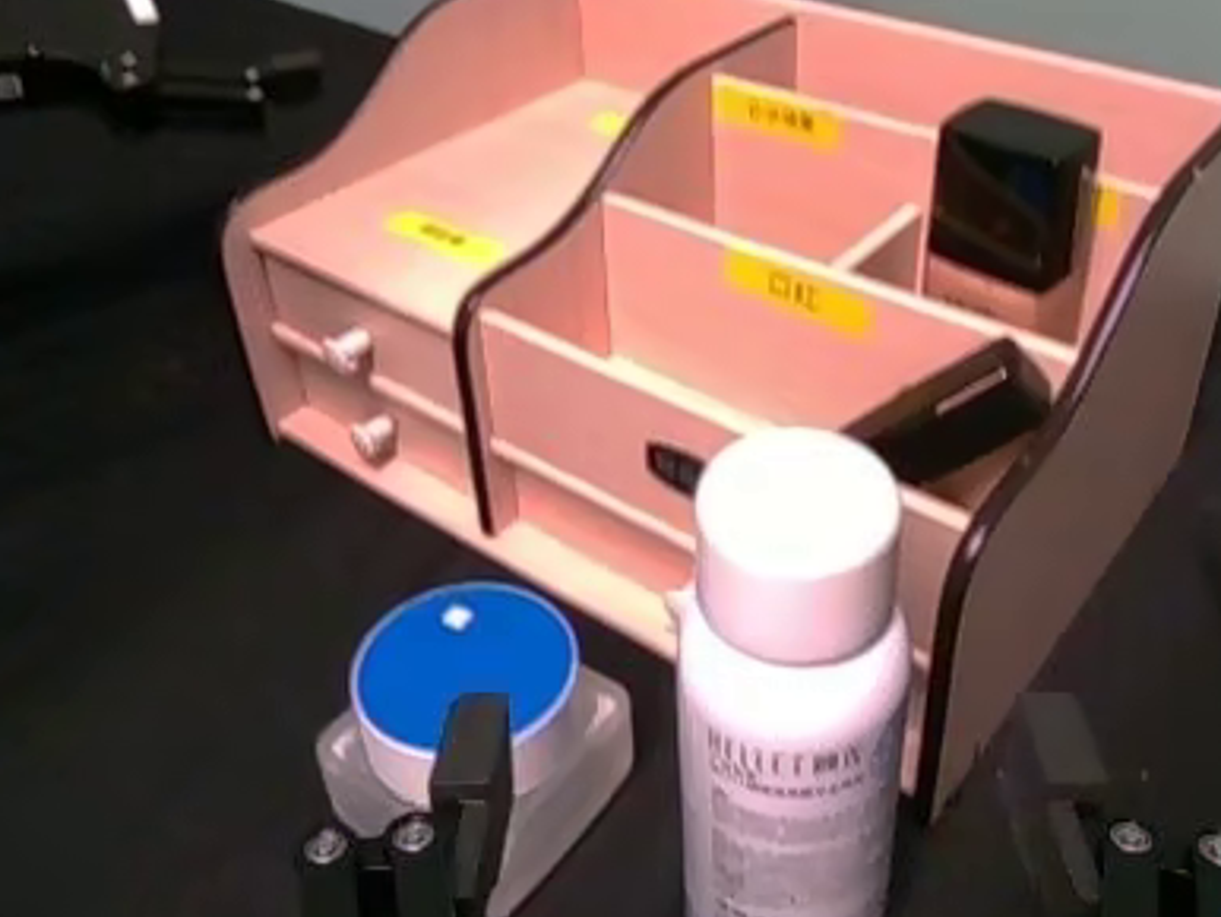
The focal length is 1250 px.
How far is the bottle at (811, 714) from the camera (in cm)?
22.5
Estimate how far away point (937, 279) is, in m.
0.355
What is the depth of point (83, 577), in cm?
39.9
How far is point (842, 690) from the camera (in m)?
0.212
